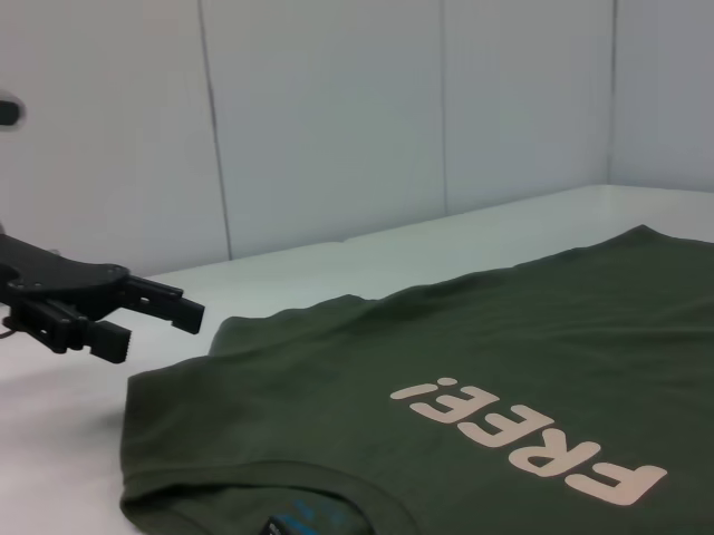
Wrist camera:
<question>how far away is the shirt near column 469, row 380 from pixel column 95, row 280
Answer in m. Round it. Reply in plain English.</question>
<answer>A string stretched from pixel column 95, row 280 to the shirt near column 469, row 380 would measure 0.27 m.</answer>
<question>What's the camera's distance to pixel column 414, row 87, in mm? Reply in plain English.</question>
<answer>Looking through the camera, pixel column 414, row 87 is about 1055 mm away.</answer>
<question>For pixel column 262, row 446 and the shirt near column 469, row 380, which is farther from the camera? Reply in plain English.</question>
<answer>Seen from the camera, of pixel column 262, row 446 and the shirt near column 469, row 380 the further one is the shirt near column 469, row 380.</answer>
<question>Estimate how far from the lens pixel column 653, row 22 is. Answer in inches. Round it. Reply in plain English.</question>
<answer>The distance between the lens and pixel column 653, row 22 is 46 in.</answer>
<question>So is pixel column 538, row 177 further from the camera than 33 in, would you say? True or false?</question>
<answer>true</answer>
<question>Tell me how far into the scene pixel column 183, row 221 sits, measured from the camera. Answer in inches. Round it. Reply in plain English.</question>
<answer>The depth of pixel column 183, row 221 is 35 in.</answer>
